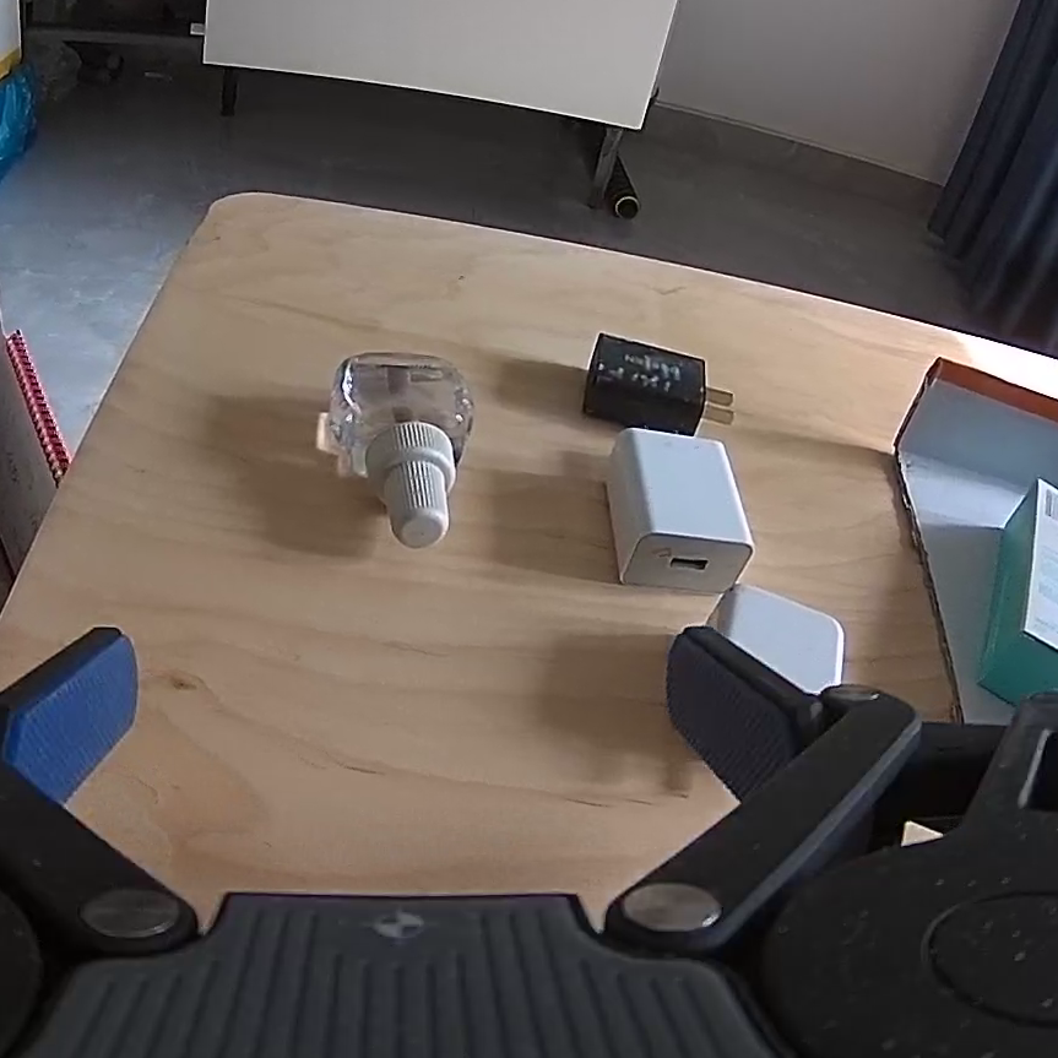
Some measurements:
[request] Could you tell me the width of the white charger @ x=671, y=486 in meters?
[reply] 0.045 meters
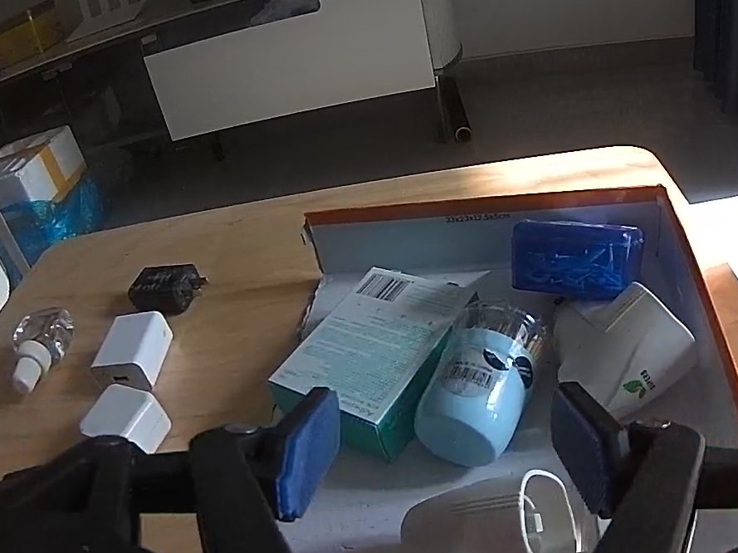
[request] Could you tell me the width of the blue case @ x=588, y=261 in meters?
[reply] 0.036 meters
